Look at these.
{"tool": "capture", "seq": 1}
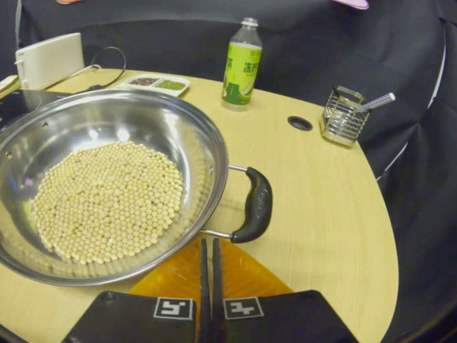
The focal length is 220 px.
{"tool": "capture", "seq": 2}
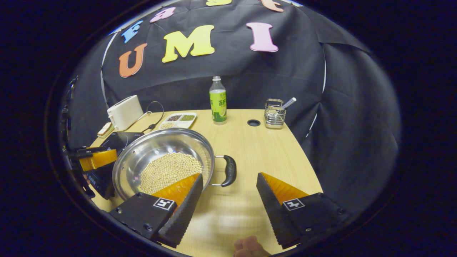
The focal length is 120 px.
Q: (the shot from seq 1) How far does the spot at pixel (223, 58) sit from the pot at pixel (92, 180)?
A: about 0.595 m
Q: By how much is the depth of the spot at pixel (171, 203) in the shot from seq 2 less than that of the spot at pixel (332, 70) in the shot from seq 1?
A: 0.497 m
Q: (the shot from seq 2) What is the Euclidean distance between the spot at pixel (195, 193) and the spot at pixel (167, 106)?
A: about 0.789 m
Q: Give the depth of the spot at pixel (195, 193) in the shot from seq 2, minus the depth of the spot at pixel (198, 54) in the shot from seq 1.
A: -0.487 m
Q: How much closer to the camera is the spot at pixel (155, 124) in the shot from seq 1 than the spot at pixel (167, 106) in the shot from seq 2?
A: 0.477 m
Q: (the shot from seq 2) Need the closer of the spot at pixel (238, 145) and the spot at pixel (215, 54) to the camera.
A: the spot at pixel (238, 145)
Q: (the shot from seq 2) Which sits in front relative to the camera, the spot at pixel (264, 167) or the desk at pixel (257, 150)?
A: the spot at pixel (264, 167)
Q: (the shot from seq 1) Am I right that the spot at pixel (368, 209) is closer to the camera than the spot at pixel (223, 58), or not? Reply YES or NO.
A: YES
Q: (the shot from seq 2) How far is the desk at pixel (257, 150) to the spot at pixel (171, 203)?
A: about 0.307 m
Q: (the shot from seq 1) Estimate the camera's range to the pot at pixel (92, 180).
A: about 0.198 m
